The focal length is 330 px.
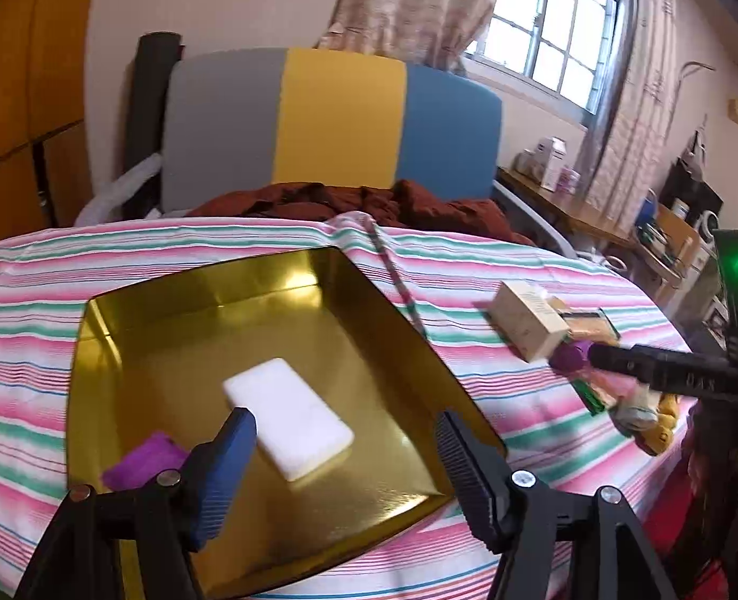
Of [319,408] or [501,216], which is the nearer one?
[319,408]

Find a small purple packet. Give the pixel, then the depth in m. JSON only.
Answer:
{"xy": [144, 460], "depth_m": 0.160}

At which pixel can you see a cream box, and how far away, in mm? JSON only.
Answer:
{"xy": [529, 319], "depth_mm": 359}

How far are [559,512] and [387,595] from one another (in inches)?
6.48

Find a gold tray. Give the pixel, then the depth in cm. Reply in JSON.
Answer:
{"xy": [150, 302], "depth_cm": 27.7}

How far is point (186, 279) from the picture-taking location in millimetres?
292

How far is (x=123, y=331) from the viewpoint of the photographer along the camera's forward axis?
0.880ft

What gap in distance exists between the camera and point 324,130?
2.974 ft

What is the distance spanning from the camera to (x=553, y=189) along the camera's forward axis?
1.242m

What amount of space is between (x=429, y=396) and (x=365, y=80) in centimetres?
98.2

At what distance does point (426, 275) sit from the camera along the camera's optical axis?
0.459 meters

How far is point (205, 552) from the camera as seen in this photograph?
145 millimetres

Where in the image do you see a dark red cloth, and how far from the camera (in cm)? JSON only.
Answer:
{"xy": [352, 201], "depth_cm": 90.9}

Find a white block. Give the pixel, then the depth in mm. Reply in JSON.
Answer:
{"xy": [289, 416], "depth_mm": 220}

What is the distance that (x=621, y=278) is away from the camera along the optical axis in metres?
0.698

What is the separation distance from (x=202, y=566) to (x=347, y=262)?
0.306 metres

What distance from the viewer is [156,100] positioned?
79.0cm

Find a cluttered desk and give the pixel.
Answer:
[582, 207]

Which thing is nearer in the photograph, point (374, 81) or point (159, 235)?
point (159, 235)

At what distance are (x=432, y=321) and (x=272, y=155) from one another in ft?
2.645

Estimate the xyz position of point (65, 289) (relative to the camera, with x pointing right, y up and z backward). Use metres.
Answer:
(-0.407, 0.024, -0.301)

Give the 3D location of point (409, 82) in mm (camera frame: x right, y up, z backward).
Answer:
(144, 710, -892)

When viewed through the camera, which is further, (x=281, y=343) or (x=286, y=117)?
(x=286, y=117)
